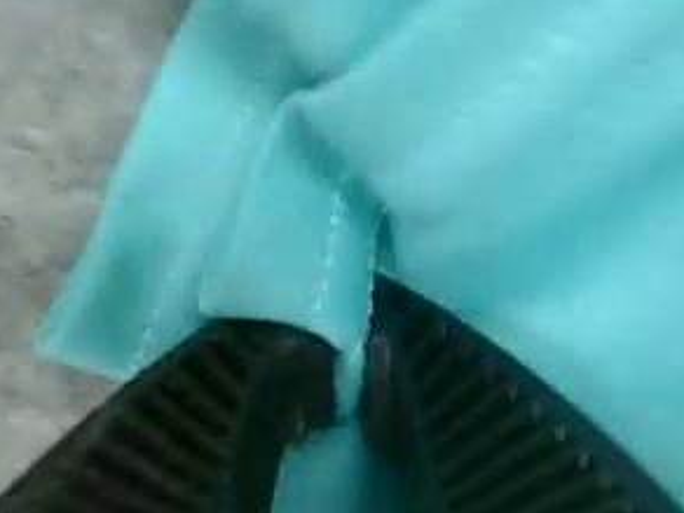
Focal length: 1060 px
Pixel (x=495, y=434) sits 10.6 centimetres from the camera.
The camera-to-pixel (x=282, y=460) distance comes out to 12.4 centimetres.
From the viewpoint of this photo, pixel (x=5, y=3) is 11.0 centimetres away.
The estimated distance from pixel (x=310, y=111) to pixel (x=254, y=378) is 2.8 centimetres.
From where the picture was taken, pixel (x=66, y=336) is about 12.6 centimetres away.
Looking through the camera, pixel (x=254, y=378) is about 11.2 centimetres away.
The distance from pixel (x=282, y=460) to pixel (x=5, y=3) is 5.8 centimetres.
